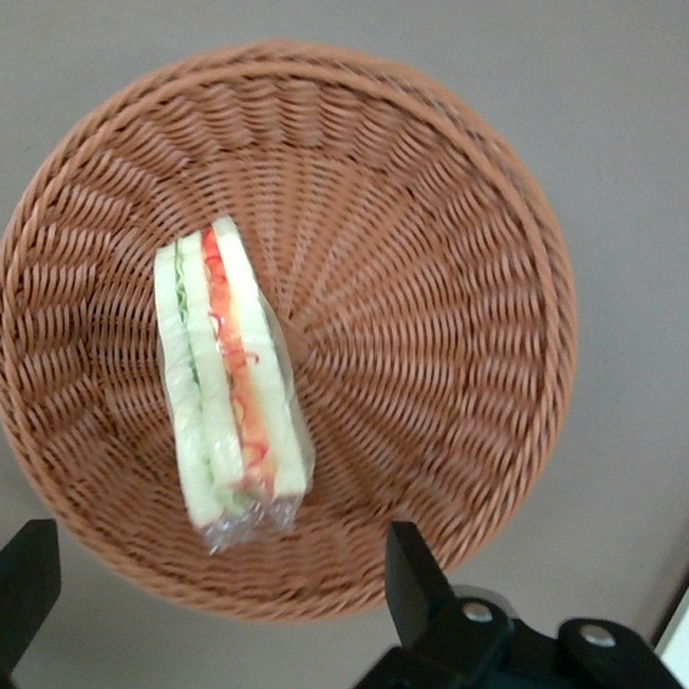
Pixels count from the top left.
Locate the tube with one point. This image doesn't seem to have a tube in it.
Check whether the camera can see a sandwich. yes
